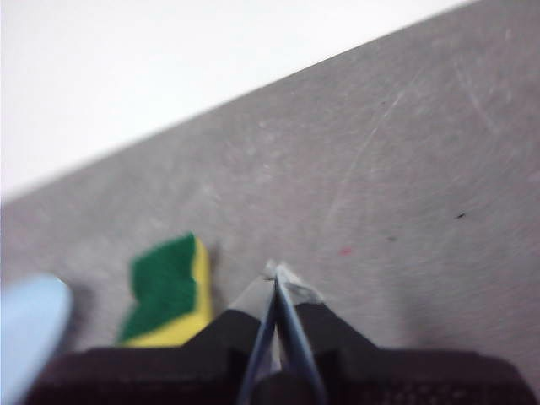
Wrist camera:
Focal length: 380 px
Q1. What's the distance from my viewpoint to pixel x=477, y=27?
[a] 35.5 inches
[b] 8.5 inches
[c] 22.1 inches
[d] 13.7 inches
A1. c

Q2. What's the distance from my viewpoint to pixel x=439, y=29?
[a] 24.4 inches
[b] 51.0 inches
[c] 11.7 inches
A2. a

Q3. What's the distance from my viewpoint to pixel x=130, y=299?
[a] 14.7 inches
[b] 28.6 inches
A3. a

Q4. What's the distance from my viewpoint to pixel x=243, y=168?
[a] 49.1 inches
[b] 19.8 inches
[c] 31.2 inches
A4. b

